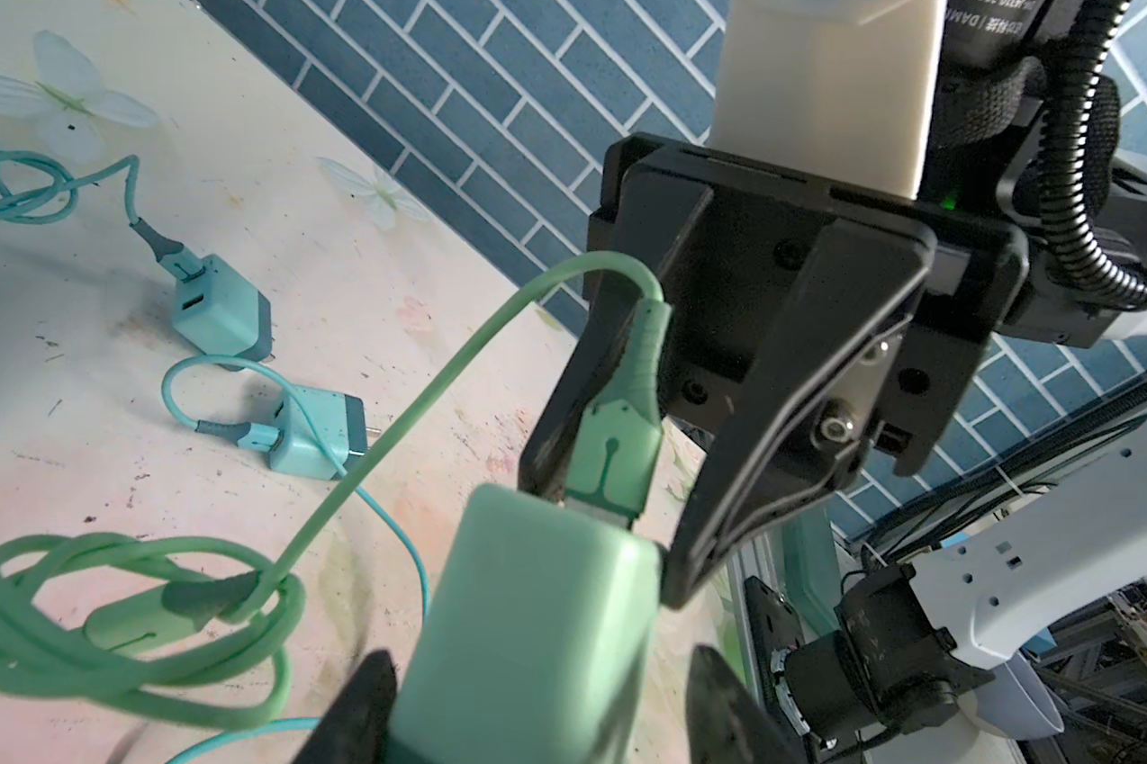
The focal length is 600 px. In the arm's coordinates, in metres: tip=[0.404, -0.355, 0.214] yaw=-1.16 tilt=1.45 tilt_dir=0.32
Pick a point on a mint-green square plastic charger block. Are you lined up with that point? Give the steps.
Mint-green square plastic charger block: at (538, 633)
Where the gripper would land if it went straight down: below the image
Gap right in the image ≈ -0.010 m
Gap up in the image ≈ -0.003 m
Image right, in the arm's axes = (cos(yaw), sin(yaw)) = (cos(-1.16), sin(-1.16)) = (0.399, -0.917)
Image up, in the arm's axes = (-sin(yaw), cos(yaw)) = (0.917, 0.399)
Move = gap right * image right + gap up * image up = -0.010 * (0.399, -0.917) + (-0.003) * (0.917, 0.399) = (-0.007, 0.008) m
Target = tip + move = (0.404, -0.355) + (-0.007, 0.008) = (0.397, -0.347) m
Distance to move = sqrt((-0.007)^2 + 0.008^2) = 0.011 m
Lined up (within 0.02 m)? 0.011 < 0.02, so yes
